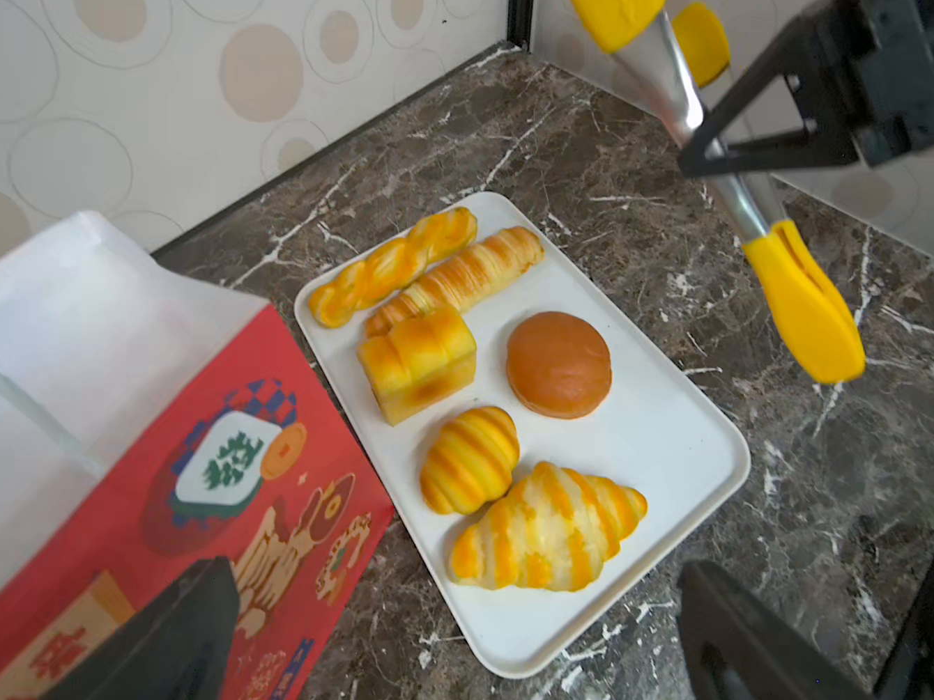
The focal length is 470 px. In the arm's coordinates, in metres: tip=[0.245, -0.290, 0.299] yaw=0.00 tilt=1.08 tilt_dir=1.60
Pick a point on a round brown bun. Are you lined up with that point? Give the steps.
Round brown bun: at (560, 375)
Spot straight below the gripper: (478, 640)
Error right in the picture: about 0.075 m
Error up in the picture: about 0.173 m
Picture right, in the arm's axes = (cos(yaw), sin(yaw)) = (cos(0.00), sin(0.00)) = (1.000, 0.000)
Picture up, in the arm's axes = (-sin(yaw), cos(yaw)) = (0.000, 1.000)
Move = error right * picture right + error up * picture up = 0.075 * (1.000, 0.000) + 0.173 * (0.000, 1.000) = (0.075, 0.173) m
New position = tip + move = (0.245, -0.290) + (0.075, 0.173) = (0.320, -0.117) m
Length of the move = sqrt(0.075^2 + 0.173^2) = 0.189 m
Lined up (within 0.02 m)? 0.189 >= 0.02, so no
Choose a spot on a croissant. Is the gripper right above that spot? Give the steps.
Croissant: at (546, 538)
Spot straight below the gripper: (478, 640)
Error right in the picture: about 0.050 m
Error up in the picture: about 0.055 m
Picture right, in the arm's axes = (cos(yaw), sin(yaw)) = (cos(0.00), sin(0.00)) = (1.000, 0.000)
Picture up, in the arm's axes = (-sin(yaw), cos(yaw)) = (0.000, 1.000)
Move = error right * picture right + error up * picture up = 0.050 * (1.000, 0.000) + 0.055 * (0.000, 1.000) = (0.050, 0.055) m
New position = tip + move = (0.245, -0.290) + (0.050, 0.055) = (0.295, -0.235) m
Length of the move = sqrt(0.050^2 + 0.055^2) = 0.074 m
Lined up (within 0.02 m)? 0.074 >= 0.02, so no
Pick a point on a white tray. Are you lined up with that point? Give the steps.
White tray: at (658, 439)
Spot straight below the gripper: (478, 640)
Error right in the picture: about 0.159 m
Error up in the picture: about 0.136 m
Picture right, in the arm's axes = (cos(yaw), sin(yaw)) = (cos(0.00), sin(0.00)) = (1.000, 0.000)
Picture up, in the arm's axes = (-sin(yaw), cos(yaw)) = (0.000, 1.000)
Move = error right * picture right + error up * picture up = 0.159 * (1.000, 0.000) + 0.136 * (0.000, 1.000) = (0.159, 0.136) m
New position = tip + move = (0.245, -0.290) + (0.159, 0.136) = (0.404, -0.154) m
Length of the move = sqrt(0.159^2 + 0.136^2) = 0.209 m
Lined up (within 0.02 m)? 0.209 >= 0.02, so no
